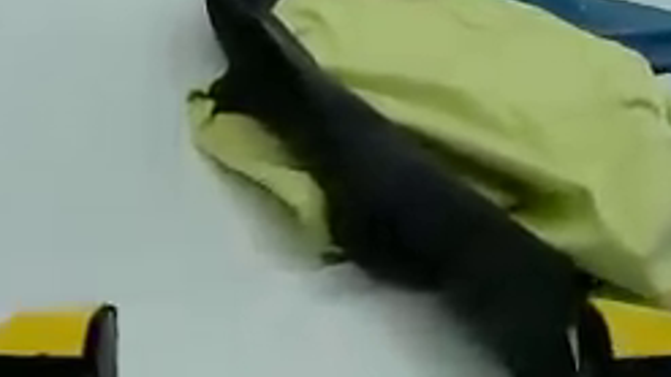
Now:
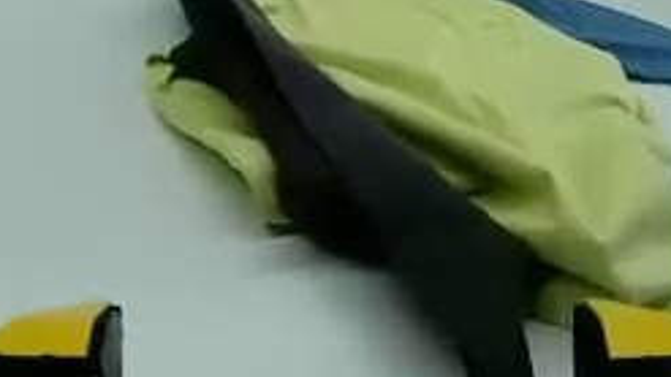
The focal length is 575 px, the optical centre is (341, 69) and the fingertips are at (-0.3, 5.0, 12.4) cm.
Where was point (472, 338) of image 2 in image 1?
[521, 355]
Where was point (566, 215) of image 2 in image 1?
[604, 227]
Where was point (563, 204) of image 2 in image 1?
[601, 216]
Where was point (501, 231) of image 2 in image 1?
[542, 247]
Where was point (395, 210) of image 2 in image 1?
[439, 232]
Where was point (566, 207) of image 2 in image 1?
[604, 219]
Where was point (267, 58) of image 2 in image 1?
[302, 84]
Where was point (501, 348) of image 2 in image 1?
[549, 362]
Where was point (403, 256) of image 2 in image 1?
[450, 278]
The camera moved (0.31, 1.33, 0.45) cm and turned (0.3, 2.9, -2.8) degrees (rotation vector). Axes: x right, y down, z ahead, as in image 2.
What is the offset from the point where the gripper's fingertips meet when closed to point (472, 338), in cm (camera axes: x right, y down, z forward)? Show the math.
Match in image 1: (521, 355)
Lens distortion: too large to triangulate
Estimated depth ≈ 18.9 cm
Right of the camera ≈ 4.8 cm
Down from the camera ≈ 9.8 cm
Offset = (right, down, depth) - fingertips = (4.8, 9.8, 18.9) - (-0.3, 5.0, 12.4) = (5.1, 4.8, 6.5) cm
Between the fingers? no
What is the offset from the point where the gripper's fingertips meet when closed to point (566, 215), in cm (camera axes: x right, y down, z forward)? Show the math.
Match in image 1: (604, 227)
Lens distortion: too large to triangulate
Estimated depth ≈ 20.3 cm
Right of the camera ≈ 8.6 cm
Down from the camera ≈ 5.6 cm
Offset = (right, down, depth) - fingertips = (8.6, 5.6, 20.3) - (-0.3, 5.0, 12.4) = (8.9, 0.6, 7.9) cm
Between the fingers? no
